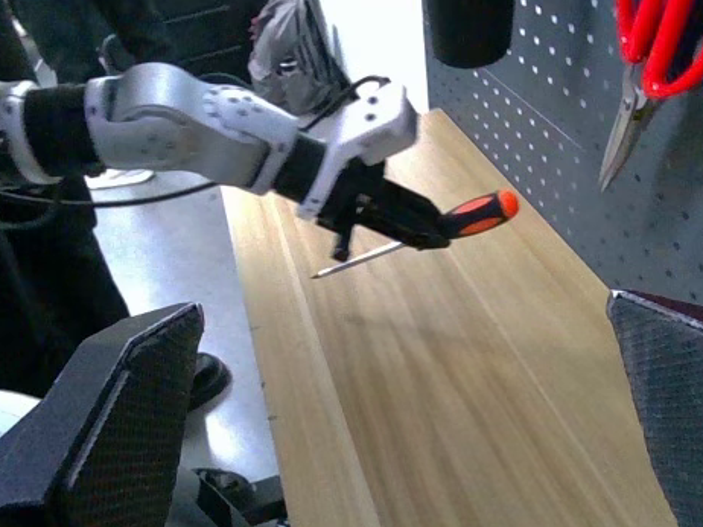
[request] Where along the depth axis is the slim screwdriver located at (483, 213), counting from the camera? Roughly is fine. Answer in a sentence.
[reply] The image puts the slim screwdriver located at (483, 213) at a depth of 18 in.
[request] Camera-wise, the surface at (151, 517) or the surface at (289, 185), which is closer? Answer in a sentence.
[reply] Comparing the surface at (151, 517) with the surface at (289, 185), the nearer to the camera is the surface at (151, 517).
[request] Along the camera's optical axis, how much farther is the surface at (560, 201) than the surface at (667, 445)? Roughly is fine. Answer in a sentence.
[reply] Compared with the surface at (667, 445), the surface at (560, 201) is farther from the lens by 18 in.
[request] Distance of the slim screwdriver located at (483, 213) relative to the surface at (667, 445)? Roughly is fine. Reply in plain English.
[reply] Straight-line distance, the surface at (667, 445) to the slim screwdriver located at (483, 213): 15 in.
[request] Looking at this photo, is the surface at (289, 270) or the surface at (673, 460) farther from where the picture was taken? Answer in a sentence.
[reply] Given the surface at (289, 270) and the surface at (673, 460), the farther one from the lens is the surface at (289, 270).
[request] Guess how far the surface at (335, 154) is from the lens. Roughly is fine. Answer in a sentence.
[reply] The camera is separated from the surface at (335, 154) by 15 in.
